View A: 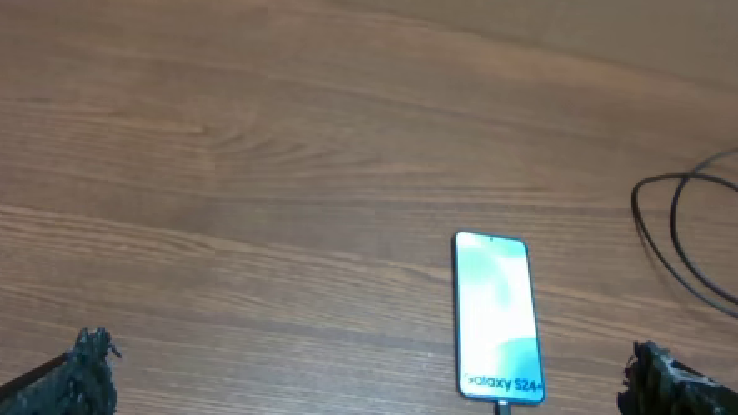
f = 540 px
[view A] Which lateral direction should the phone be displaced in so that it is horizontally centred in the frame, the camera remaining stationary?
Left.
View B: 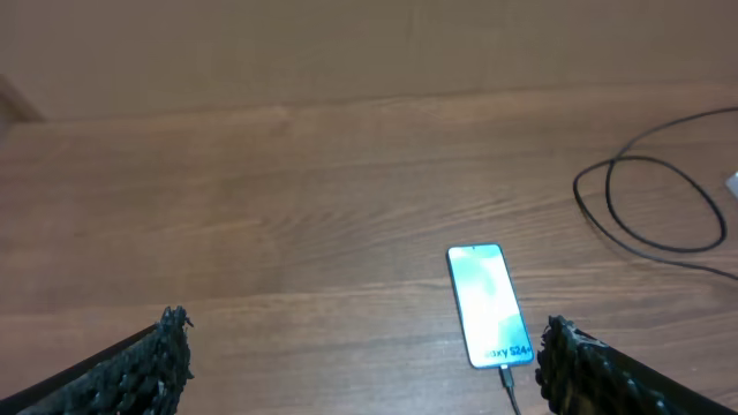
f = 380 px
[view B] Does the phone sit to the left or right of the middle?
Right.
